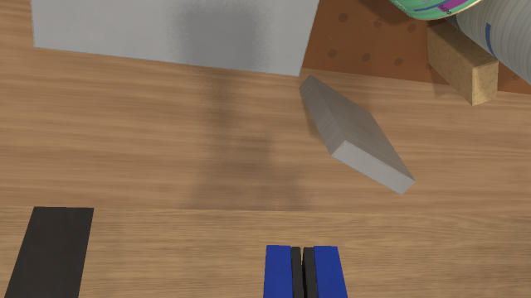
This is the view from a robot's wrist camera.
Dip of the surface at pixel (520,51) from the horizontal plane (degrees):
90 degrees
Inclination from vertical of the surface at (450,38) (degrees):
0 degrees
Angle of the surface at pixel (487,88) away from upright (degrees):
90 degrees
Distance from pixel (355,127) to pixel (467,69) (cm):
6.9 cm
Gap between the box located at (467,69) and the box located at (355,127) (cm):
5.1 cm
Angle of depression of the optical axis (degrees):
53 degrees
